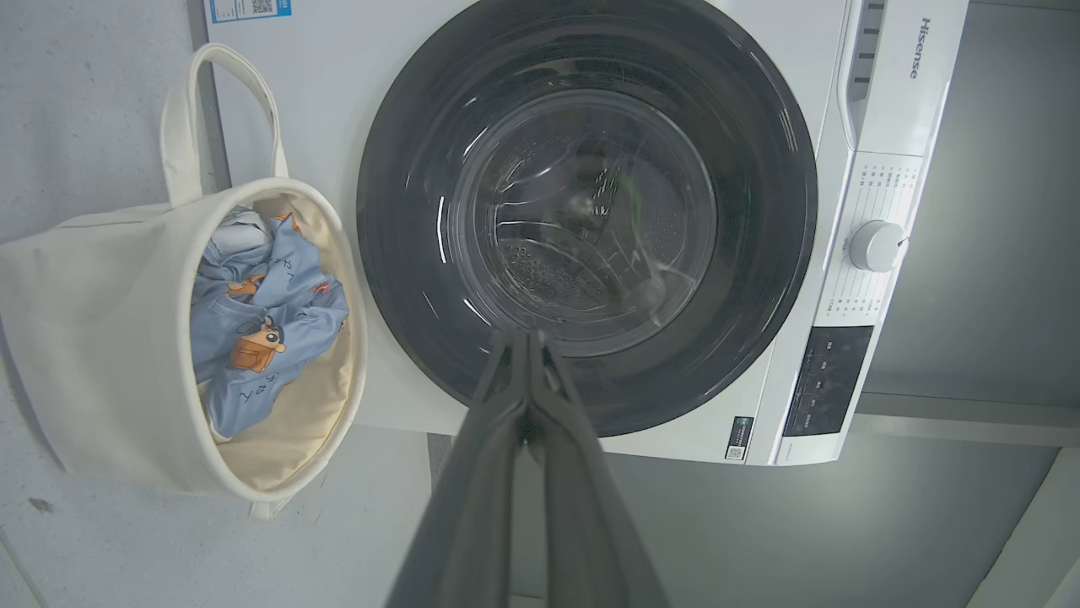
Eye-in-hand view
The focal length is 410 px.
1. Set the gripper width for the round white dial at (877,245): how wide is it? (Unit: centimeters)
Maybe 5.3 cm.
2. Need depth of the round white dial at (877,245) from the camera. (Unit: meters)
Estimated at 0.437 m.
